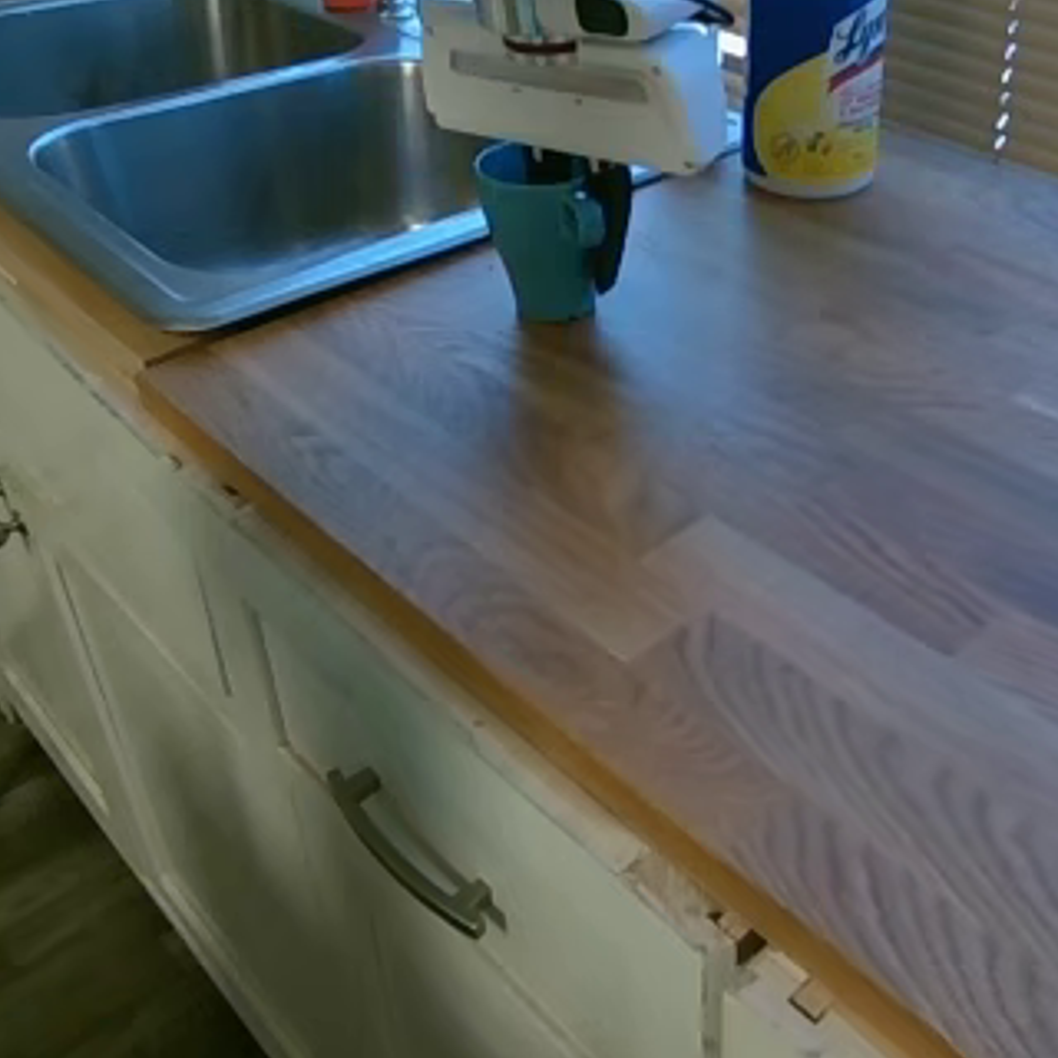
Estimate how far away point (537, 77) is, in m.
0.739
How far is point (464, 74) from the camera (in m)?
0.767
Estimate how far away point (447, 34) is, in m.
0.757
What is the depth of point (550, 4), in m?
0.676
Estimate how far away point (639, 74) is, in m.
0.697
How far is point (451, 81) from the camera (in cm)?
77.5
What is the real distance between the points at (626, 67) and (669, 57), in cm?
3.3
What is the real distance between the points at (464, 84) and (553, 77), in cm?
6.9
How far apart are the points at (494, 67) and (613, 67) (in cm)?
9.0
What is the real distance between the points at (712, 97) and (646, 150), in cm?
4.8
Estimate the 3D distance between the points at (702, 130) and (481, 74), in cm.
15.1
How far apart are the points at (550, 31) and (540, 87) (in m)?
0.057
